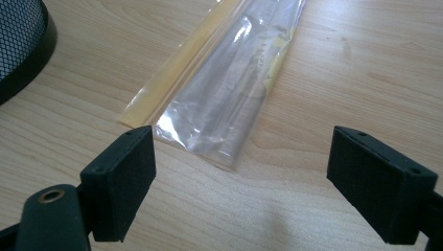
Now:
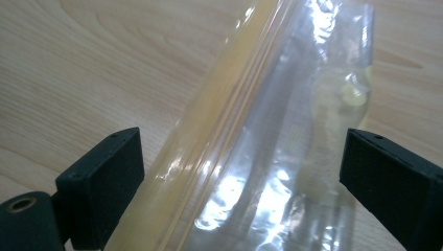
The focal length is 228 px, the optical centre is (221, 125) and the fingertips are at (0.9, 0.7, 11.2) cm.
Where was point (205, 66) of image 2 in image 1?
[188, 32]
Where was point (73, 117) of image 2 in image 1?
[109, 58]
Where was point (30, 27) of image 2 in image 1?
[83, 15]
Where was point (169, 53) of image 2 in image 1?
[167, 26]
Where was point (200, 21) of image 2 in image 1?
[187, 9]
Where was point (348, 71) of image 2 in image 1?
[280, 31]
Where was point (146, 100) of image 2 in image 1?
[151, 49]
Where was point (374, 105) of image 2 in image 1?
[292, 49]
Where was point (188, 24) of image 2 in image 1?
[180, 11]
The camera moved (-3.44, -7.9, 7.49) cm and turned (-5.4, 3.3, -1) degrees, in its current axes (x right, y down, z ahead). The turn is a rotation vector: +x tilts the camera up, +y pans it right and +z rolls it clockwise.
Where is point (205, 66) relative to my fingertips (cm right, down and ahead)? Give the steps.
In image 1: (188, 32)
Lens distortion: small
With the camera's turn undone = (188, 32) rotated by (5.4, -3.3, 1) degrees = (175, 4)
Shift in y = 4 - 66 = -62 px
Pixels from centre = 4 - 125 = -121 px
Depth = (focal length * move down - pixels from centre * move ahead) / shift = (228 * (-7.9) - (-121) * 7.49) / (-62) = (-1801.2 - (-906.29)) / (-62) = -894.91 / (-62) = 14.4 cm
Right of the camera = (x - centre x) * depth / focal length = (205 - 221) * 14.4 / 228 = -1.0 cm
Down from the camera = (y - centre y) * depth / focal length = (66 - 125) * 14.4 / 228 = -3.7 cm
Offset = (right, down, depth) - fingertips = (-1.0, -3.7, 14.4) - (0.9, 0.7, 11.2) = (-1.9, -4.4, 3.2) cm
Would closing now pinch that exact spot? no
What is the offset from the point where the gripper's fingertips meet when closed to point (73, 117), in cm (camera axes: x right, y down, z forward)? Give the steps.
In image 1: (109, 58)
Lens distortion: small
With the camera's turn undone = (109, 58) rotated by (5.4, -3.3, 1) degrees = (89, 29)
Shift in y = 29 - 117 = -88 px
Pixels from centre = 29 - 125 = -96 px
Depth = (focal length * move down - pixels from centre * move ahead) / shift = (228 * (-7.9) - (-96) * 7.49) / (-88) = (-1801.2 - (-719.04)) / (-88) = -1082.16 / (-88) = 12.3 cm
Right of the camera = (x - centre x) * depth / focal length = (73 - 221) * 12.3 / 228 = -8.0 cm
Down from the camera = (y - centre y) * depth / focal length = (117 - 125) * 12.3 / 228 = -0.4 cm
Offset = (right, down, depth) - fingertips = (-8.0, -0.4, 12.3) - (0.9, 0.7, 11.2) = (-8.9, -1.1, 1.1) cm
Would closing now pinch that exact spot? no
